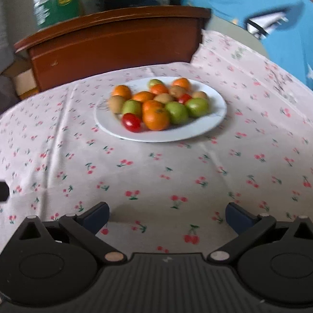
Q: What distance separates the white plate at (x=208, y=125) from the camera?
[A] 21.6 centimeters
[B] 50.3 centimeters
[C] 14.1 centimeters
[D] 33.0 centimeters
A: A
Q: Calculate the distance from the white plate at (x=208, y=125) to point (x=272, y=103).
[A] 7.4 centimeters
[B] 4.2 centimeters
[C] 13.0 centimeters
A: C
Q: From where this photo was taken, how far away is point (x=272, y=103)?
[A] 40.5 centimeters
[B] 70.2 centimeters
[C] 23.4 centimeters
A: C
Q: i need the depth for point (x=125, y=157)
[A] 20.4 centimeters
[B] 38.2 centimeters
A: A
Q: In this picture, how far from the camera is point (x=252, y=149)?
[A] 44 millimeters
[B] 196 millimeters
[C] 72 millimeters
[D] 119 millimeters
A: B
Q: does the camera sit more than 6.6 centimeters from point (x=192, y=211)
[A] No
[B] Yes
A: B
